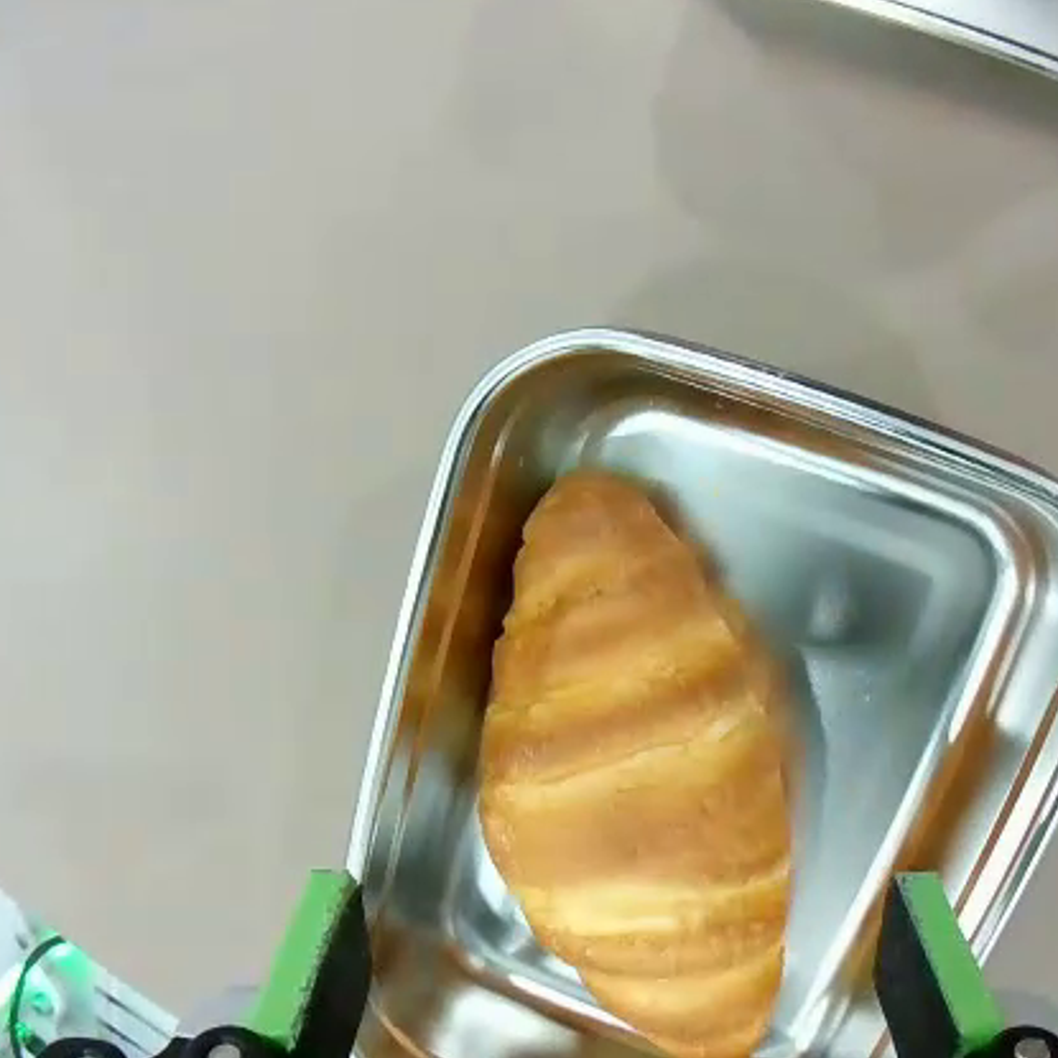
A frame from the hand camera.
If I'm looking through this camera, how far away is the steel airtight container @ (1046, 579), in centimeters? 18.6 centimeters.
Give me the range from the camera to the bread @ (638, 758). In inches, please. 7.1 inches.
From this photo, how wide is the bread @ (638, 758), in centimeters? 6.6 centimeters.
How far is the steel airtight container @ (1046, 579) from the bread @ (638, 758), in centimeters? 9.5 centimeters.
